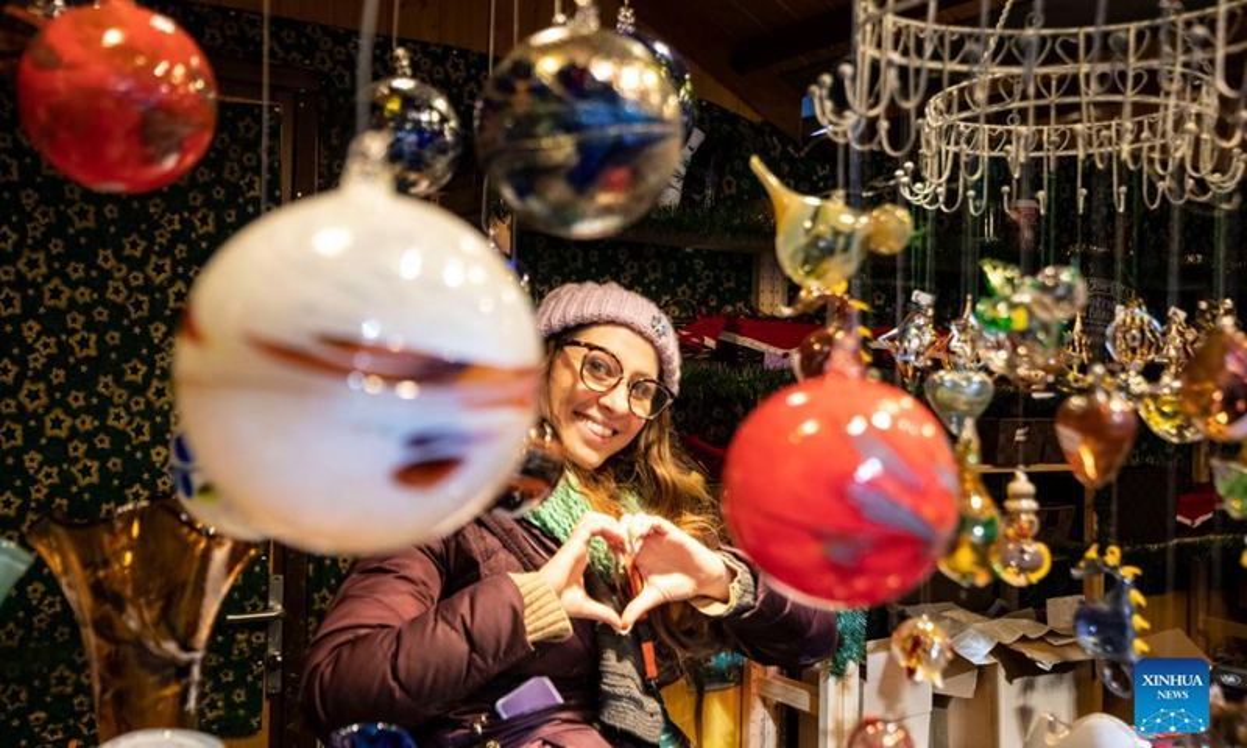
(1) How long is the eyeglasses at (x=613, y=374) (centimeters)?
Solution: Approx. 12.5 cm.
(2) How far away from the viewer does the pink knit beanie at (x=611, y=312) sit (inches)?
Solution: Approx. 62.4 in.
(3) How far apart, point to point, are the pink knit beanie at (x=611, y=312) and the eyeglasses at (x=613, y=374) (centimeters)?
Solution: Approx. 7.4 cm.
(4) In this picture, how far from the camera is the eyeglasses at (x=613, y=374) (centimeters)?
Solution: Approx. 154.8 cm.
